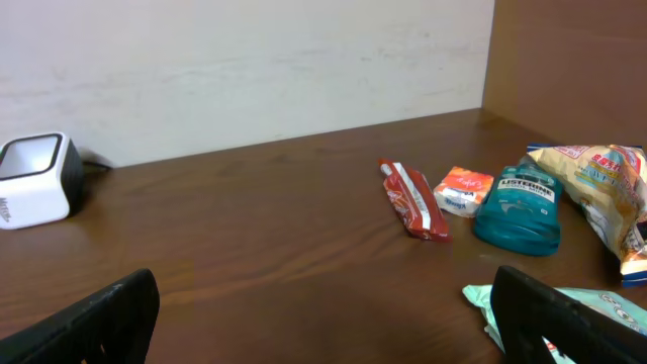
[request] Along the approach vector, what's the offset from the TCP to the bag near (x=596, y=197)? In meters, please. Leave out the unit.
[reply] 0.246
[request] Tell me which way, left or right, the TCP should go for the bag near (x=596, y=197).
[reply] right
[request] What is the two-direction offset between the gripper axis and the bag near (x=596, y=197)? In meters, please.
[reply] right: 0.301; down: 0.093
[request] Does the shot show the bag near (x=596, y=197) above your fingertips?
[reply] yes
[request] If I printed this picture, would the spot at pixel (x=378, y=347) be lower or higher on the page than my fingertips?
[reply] lower
